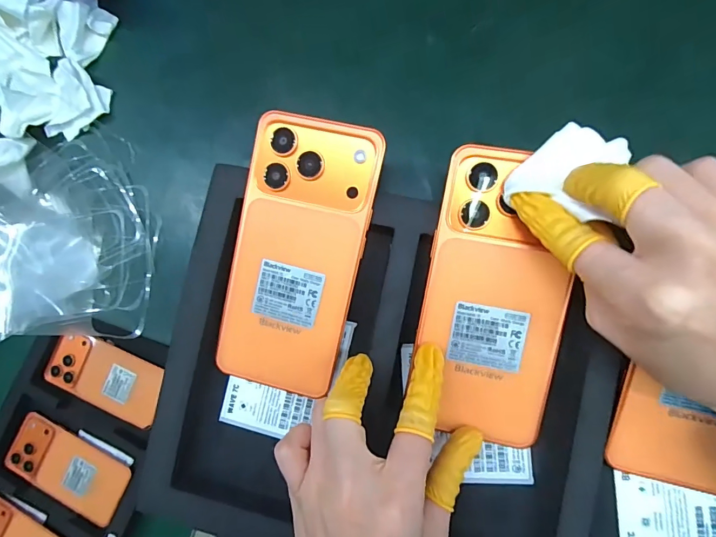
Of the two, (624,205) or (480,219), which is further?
(480,219)

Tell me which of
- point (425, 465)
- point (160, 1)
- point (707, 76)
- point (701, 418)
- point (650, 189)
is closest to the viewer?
point (650, 189)

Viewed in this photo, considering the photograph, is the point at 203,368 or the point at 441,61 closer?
the point at 203,368

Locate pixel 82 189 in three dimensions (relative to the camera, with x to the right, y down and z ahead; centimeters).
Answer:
(-19.6, -5.6, 27.7)

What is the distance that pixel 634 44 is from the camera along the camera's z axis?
277mm

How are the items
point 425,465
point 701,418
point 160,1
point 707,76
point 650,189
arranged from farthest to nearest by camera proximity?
1. point 160,1
2. point 707,76
3. point 701,418
4. point 425,465
5. point 650,189

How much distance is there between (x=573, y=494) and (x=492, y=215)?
0.510ft

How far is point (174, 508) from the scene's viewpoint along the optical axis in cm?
24.3

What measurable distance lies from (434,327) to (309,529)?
0.125 meters

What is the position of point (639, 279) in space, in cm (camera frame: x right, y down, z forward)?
(11.0, 0.4, 17.1)

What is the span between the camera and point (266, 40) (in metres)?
0.292

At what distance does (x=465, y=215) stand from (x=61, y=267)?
0.282 metres

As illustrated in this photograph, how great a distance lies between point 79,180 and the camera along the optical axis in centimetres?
27.6

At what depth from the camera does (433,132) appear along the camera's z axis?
0.910ft

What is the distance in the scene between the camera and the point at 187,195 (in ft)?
0.924

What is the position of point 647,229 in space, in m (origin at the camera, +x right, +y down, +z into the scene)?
(0.112, -0.015, 0.170)

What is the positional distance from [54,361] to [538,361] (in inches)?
21.49

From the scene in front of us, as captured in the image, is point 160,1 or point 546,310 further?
point 160,1

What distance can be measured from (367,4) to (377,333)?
0.226 metres

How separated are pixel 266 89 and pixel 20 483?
56.1 centimetres

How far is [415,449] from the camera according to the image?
0.666 ft

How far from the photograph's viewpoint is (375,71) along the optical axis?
0.286 m

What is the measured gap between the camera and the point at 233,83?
0.290 m
